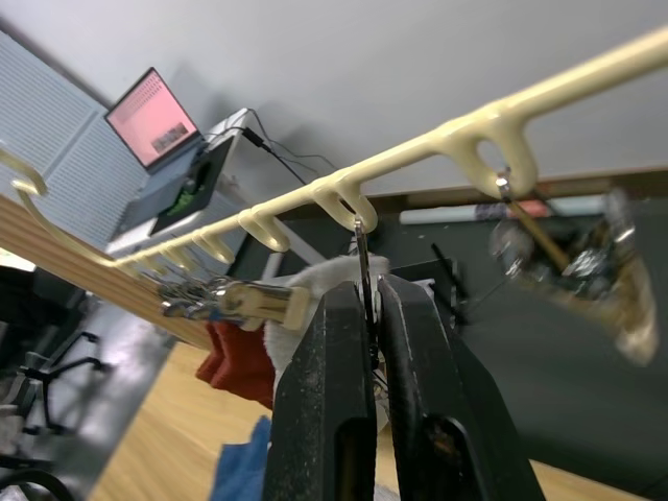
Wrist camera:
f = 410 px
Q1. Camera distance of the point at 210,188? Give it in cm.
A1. 107.3

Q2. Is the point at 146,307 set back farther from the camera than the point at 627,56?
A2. yes

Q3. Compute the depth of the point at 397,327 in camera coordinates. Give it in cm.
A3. 7.7

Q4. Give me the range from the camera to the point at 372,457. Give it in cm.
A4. 6.2

